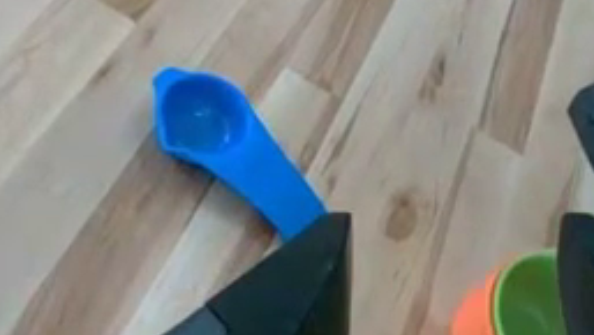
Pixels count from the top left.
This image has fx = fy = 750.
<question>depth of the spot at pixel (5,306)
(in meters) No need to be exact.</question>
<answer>around 0.36 meters</answer>
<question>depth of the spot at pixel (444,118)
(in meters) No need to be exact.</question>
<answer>around 0.51 meters</answer>
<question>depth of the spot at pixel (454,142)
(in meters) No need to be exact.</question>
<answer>around 0.50 meters</answer>
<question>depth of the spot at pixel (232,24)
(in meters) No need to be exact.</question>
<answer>around 0.49 meters</answer>
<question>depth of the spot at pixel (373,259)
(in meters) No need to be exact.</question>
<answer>around 0.44 meters</answer>
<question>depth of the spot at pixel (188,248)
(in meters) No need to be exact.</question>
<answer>around 0.41 meters</answer>
